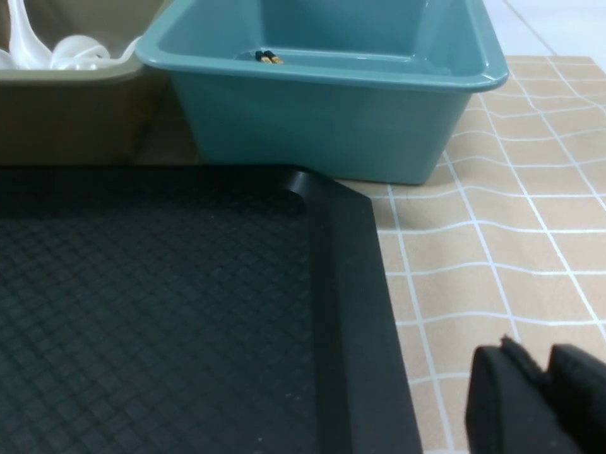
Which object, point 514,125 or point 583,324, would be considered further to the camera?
point 514,125

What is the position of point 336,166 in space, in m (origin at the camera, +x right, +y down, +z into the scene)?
(0.024, -0.044, 0.413)

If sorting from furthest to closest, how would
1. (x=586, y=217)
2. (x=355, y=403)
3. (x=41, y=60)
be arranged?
(x=41, y=60)
(x=586, y=217)
(x=355, y=403)

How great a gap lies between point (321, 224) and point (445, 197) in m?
0.108

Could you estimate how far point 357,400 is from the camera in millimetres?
237

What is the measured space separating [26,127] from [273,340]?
8.79 inches

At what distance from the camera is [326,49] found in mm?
606

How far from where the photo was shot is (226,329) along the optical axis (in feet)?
1.008

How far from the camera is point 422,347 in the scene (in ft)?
0.987

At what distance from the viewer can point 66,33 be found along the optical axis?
59.2cm

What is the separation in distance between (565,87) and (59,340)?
0.502 meters

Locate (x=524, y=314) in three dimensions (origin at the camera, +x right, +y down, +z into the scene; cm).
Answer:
(12.4, 4.9, 31.9)

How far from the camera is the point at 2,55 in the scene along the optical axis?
526 mm

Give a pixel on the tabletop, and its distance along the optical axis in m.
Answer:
[564, 239], 0.372 m

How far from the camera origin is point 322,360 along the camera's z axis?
28.3cm

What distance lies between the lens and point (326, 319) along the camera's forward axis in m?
0.295

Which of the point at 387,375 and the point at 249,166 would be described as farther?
the point at 249,166

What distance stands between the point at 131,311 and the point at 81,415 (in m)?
0.067
